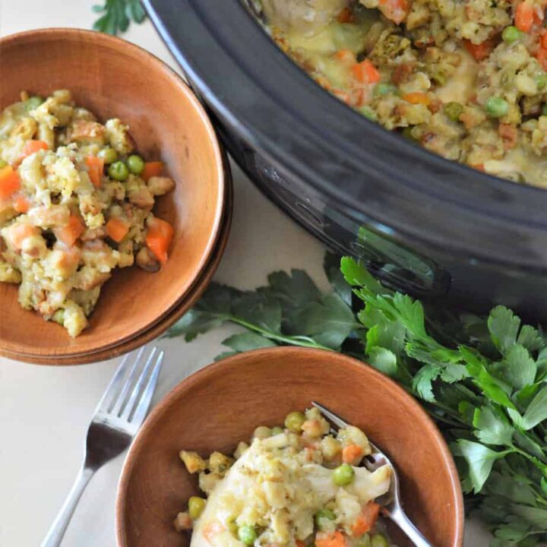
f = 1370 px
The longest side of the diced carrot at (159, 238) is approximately 2 cm.
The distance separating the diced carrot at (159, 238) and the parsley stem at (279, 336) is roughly 8 cm.
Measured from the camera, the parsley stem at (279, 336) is 68 cm away.
